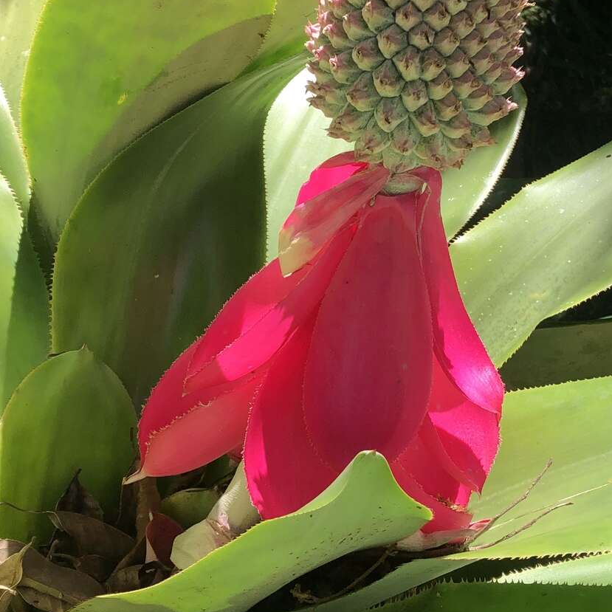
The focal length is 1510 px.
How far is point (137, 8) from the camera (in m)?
0.649
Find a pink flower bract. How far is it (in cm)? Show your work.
Pixel: (340, 357)
Opposite edges: (183, 472), (440, 179)
Apparent size = sqrt((440 - 183)^2 + (472 - 179)^2) = 390 px
Real size ≈ 14.4 cm
Depth = focal length * real size / apparent size = 1510 * 14.4 / 390 = 55.8 cm
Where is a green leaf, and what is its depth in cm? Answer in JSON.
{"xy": [150, 18], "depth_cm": 65.4}
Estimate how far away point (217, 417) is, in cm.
56.0
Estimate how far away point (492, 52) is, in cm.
54.1
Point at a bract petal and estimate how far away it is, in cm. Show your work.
Pixel: (370, 340)
Opposite edges: (340, 470), (394, 198)
Apparent size = sqrt((394 - 340)^2 + (470 - 198)^2) = 277 px
Real size ≈ 9.9 cm
Depth = focal length * real size / apparent size = 1510 * 9.9 / 277 = 54.0 cm
